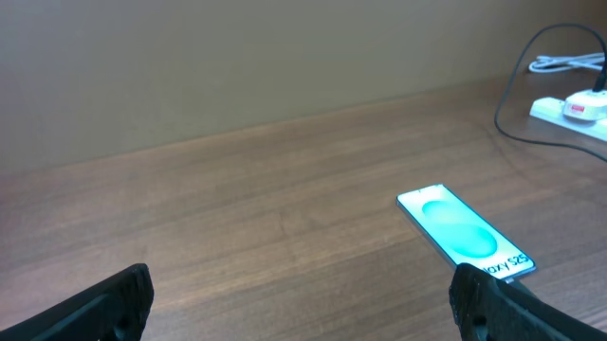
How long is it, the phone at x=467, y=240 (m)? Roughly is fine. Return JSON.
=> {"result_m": 0.14}
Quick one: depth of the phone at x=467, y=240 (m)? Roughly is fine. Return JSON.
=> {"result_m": 0.32}
